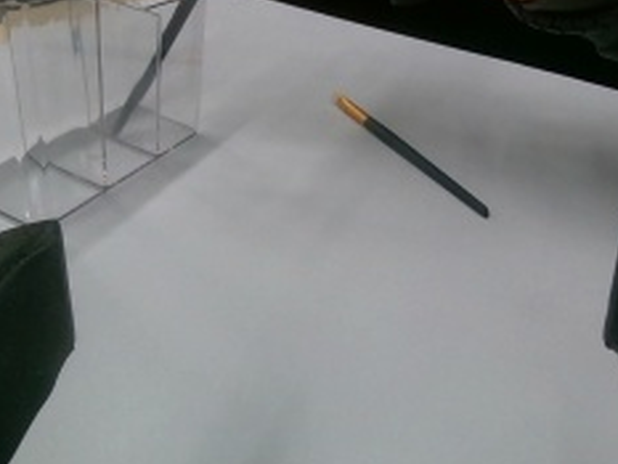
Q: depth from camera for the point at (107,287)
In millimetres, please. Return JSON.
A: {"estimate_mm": 230}
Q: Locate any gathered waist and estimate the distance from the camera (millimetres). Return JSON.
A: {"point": null, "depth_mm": null}
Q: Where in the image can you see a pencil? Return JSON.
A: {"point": [176, 17]}
